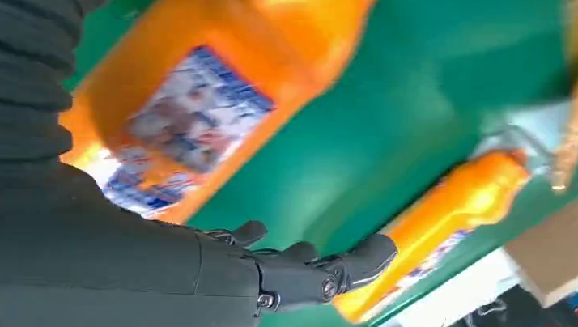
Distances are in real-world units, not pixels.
**Question:** what is distance between the spot at (403, 249) and the spot at (428, 282)
No need to be exact.
**Answer:** 35 cm

**Question:** Please determine how far apart the spot at (203, 213) and the spot at (454, 215) are. No need to be exact.
**Answer:** 26 cm

**Question:** Quick one: depth of the spot at (428, 282)? No need to be exact.
**Answer:** 67 cm

**Question:** Depth reading at the spot at (337, 242)? No need to be exact.
**Answer:** 41 cm

**Question:** Can you tell how far the spot at (403, 249) is from the camera? No need to be exact.
**Answer:** 38 cm

**Question:** Compute the depth of the spot at (203, 213) in camera coordinates. No need to be exact.
**Answer:** 28 cm

**Question:** Does the spot at (454, 215) appear deeper in the image than the spot at (268, 167)? (yes/no)
**Answer:** Yes

**Question:** Where along the depth axis is the spot at (518, 146), counting from the camera? No need to be exact.
**Answer:** 36 cm

